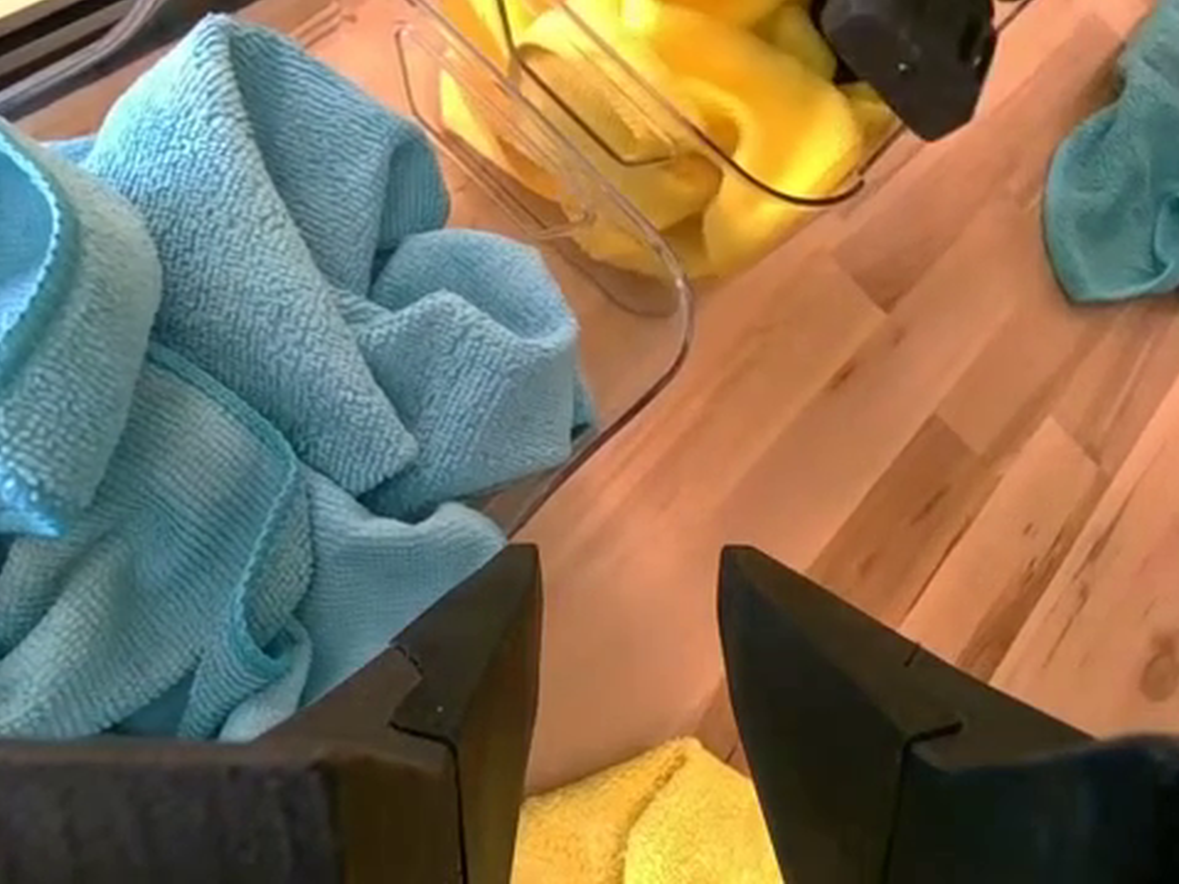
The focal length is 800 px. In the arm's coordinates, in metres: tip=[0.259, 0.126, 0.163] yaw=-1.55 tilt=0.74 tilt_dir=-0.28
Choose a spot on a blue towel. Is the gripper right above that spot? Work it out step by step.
Blue towel: at (158, 363)
Going straight down, the gripper lands at: (465, 676)
Gap right in the image ≈ -0.082 m
Gap up in the image ≈ 0.054 m
Image right, in the arm's axes = (cos(yaw), sin(yaw)) = (cos(-1.55), sin(-1.55)) = (0.021, -1.000)
Image up, in the arm's axes = (-sin(yaw), cos(yaw)) = (1.000, 0.021)
Move = gap right · image right + gap up · image up = -0.082 · (0.021, -1.000) + 0.054 · (1.000, 0.021) = (0.052, 0.083) m
Target = tip + move = (0.259, 0.126) + (0.052, 0.083) = (0.311, 0.209) m
Length of the move = √(0.052² + 0.083²) = 0.098 m
Lined up (within 0.02 m)? 0.098 ≥ 0.02, so no
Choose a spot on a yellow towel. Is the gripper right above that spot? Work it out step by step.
Yellow towel: at (655, 823)
Going straight down, the gripper lands at: (465, 676)
Gap right in the image ≈ 0.058 m
Gap up in the image ≈ -0.045 m
Image right, in the arm's axes = (cos(yaw), sin(yaw)) = (cos(-1.55), sin(-1.55)) = (0.021, -1.000)
Image up, in the arm's axes = (-sin(yaw), cos(yaw)) = (1.000, 0.021)
Move = gap right · image right + gap up · image up = 0.058 · (0.021, -1.000) + (-0.045) · (1.000, 0.021) = (-0.044, -0.059) m
Target = tip + move = (0.259, 0.126) + (-0.044, -0.059) = (0.215, 0.067) m
Length of the move = √((-0.044)² + (-0.059)²) = 0.074 m
Lined up (within 0.02 m)? 0.074 ≥ 0.02, so no
